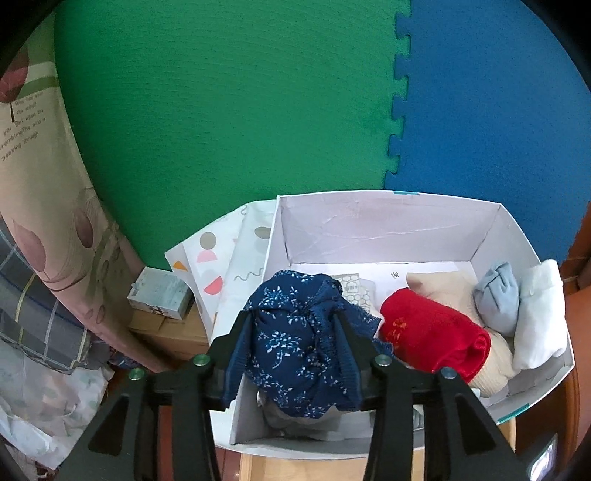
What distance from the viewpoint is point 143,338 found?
506 millimetres

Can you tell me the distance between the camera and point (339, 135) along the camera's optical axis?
338mm

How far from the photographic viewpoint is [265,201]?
416mm

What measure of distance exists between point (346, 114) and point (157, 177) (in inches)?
15.09

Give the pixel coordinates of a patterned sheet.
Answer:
(221, 266)

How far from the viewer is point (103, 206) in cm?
37.7

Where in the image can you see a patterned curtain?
(44, 184)

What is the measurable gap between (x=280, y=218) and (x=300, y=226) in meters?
0.033

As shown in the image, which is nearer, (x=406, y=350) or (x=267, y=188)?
(x=406, y=350)

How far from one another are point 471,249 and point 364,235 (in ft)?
0.594

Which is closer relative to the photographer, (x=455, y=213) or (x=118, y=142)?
(x=455, y=213)

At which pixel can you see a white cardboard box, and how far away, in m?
(388,195), 0.222 m

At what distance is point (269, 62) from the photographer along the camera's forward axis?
0.825 ft

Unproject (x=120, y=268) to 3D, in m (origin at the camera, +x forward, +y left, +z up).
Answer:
(0.452, 0.431, -0.036)

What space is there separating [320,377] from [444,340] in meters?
0.091

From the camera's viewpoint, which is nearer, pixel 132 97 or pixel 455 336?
pixel 455 336

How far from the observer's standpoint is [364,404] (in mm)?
61

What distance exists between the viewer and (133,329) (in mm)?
489

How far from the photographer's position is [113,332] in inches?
13.38

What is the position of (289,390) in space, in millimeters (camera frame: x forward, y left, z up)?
(95, 1, -65)
